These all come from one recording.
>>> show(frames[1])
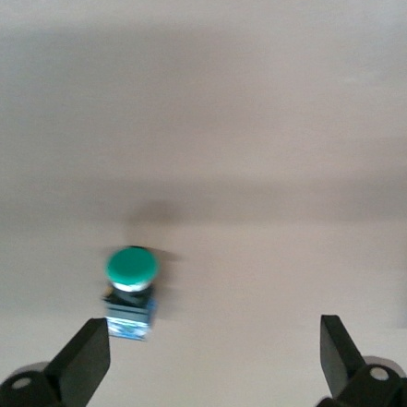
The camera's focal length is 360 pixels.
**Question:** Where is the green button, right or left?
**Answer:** left

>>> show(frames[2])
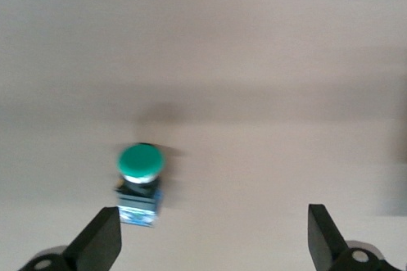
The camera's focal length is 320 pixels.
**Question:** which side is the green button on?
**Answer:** left

